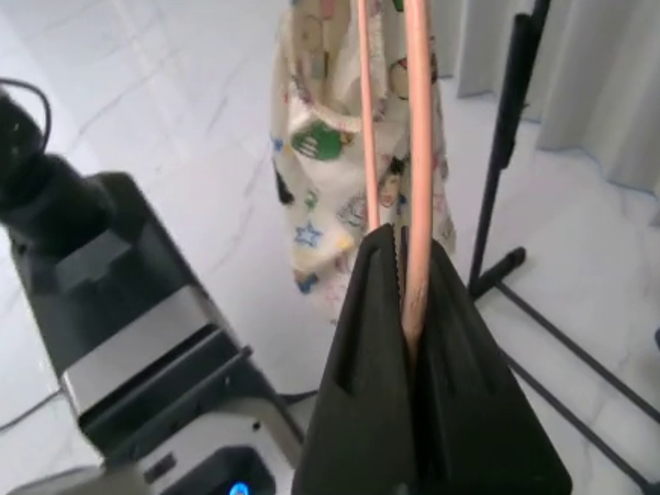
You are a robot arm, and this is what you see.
the depth at point (250, 280)?
1.36 m
the depth at point (613, 448)?
0.99 m
the depth at point (191, 191)?
1.61 m
